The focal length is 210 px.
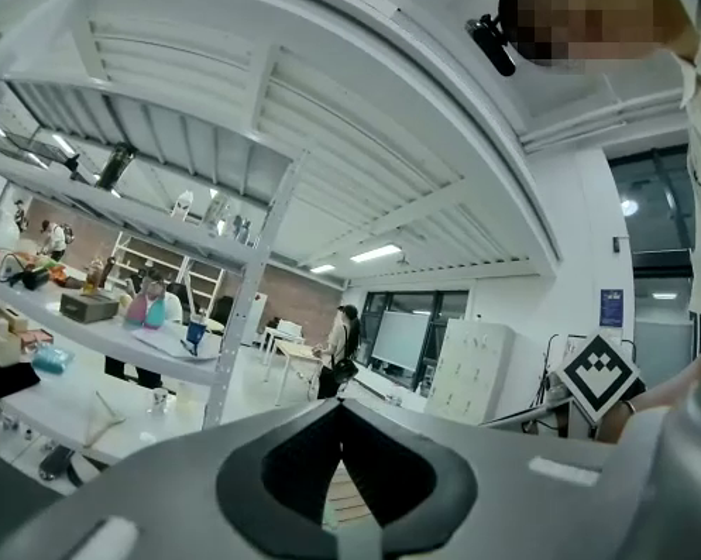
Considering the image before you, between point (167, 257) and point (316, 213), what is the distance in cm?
417.0

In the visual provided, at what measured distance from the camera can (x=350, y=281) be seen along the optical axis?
18.567ft

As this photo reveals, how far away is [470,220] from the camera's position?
2404mm

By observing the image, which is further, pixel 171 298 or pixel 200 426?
pixel 171 298

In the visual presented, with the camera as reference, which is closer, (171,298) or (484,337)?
(171,298)

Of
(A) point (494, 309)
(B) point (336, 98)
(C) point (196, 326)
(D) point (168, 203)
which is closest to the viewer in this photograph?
(C) point (196, 326)

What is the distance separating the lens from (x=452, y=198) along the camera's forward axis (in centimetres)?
200.9

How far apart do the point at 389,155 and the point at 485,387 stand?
2937 mm

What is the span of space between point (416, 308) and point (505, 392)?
2580 millimetres

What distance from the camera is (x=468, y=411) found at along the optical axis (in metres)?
2.34

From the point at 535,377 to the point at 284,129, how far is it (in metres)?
4.11

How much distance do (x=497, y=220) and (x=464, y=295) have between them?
1966 millimetres

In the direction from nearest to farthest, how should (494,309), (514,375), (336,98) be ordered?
(336,98)
(514,375)
(494,309)

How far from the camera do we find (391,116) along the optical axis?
133.9 cm

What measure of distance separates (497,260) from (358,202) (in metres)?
2.40

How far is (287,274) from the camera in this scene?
5518 mm

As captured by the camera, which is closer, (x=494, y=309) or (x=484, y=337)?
(x=484, y=337)

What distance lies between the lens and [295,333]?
4745 mm

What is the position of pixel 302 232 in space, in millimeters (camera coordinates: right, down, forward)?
(-941, -958, 4128)

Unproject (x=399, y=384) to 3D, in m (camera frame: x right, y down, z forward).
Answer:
(1.070, 2.216, 4.180)

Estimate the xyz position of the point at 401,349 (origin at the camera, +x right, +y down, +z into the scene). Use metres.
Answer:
(1.145, 1.537, 4.551)

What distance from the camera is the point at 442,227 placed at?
2.80 m

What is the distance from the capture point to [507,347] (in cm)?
243.7
